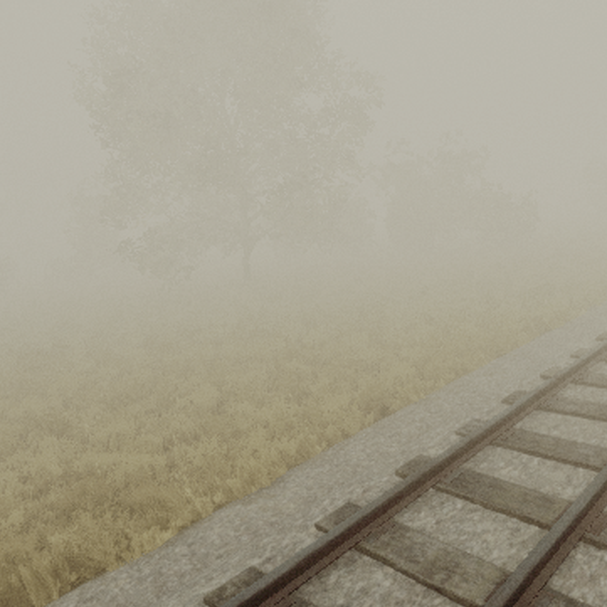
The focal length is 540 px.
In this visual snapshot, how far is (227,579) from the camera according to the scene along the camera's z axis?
16.8ft

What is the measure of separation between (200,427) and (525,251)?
72.3ft

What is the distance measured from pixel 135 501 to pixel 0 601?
1722 millimetres

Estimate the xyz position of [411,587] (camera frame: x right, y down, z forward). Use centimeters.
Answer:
(89, 224, 464)

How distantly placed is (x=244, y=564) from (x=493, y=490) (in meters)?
2.53

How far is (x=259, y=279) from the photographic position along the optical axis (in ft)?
88.7

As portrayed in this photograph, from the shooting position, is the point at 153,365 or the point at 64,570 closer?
the point at 64,570

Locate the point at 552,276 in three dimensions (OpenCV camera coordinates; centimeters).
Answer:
(928, -105, 1937)

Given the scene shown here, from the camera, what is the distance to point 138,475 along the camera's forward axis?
26.3 ft

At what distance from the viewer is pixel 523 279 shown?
1946cm

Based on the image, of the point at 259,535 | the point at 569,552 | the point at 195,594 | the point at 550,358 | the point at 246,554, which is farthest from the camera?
the point at 550,358

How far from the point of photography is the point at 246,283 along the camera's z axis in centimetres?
2613

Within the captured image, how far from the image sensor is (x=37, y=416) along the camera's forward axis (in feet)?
36.8

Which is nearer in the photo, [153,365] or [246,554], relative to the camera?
[246,554]

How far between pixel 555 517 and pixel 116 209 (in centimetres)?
2576

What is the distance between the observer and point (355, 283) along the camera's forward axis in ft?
76.7

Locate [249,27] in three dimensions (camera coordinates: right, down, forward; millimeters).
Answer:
(-2130, -10975, 20258)

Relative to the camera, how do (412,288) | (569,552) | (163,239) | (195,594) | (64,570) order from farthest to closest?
(163,239) > (412,288) > (64,570) > (195,594) > (569,552)

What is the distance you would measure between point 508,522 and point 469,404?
334cm

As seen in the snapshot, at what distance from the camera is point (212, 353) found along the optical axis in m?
13.8

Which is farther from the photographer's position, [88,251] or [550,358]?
[88,251]

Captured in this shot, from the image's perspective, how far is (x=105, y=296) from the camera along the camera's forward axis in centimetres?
2778

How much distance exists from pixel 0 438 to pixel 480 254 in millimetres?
24561
